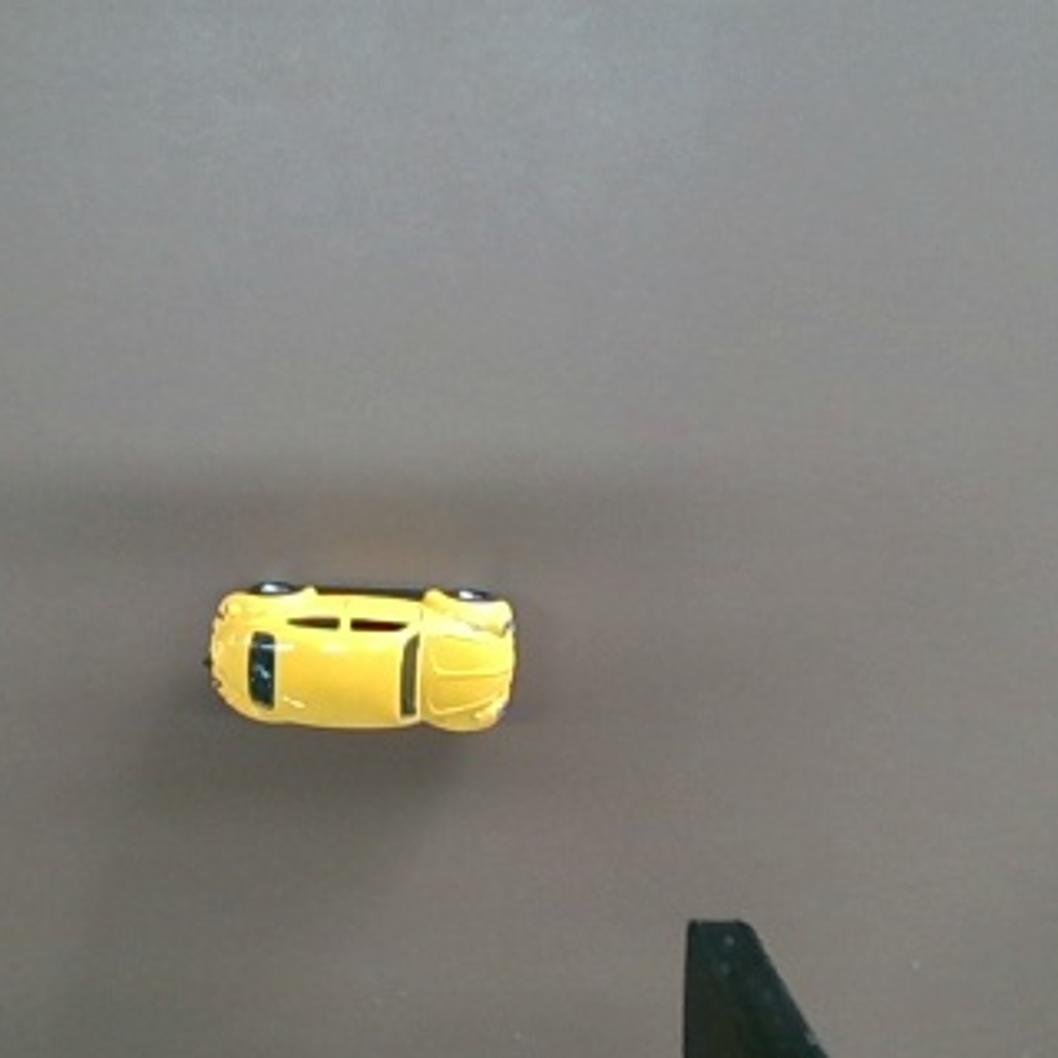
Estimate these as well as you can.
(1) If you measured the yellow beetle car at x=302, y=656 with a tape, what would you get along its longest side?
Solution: Best guess, 103 millimeters.
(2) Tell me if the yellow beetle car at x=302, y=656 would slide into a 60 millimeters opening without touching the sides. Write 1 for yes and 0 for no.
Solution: 1
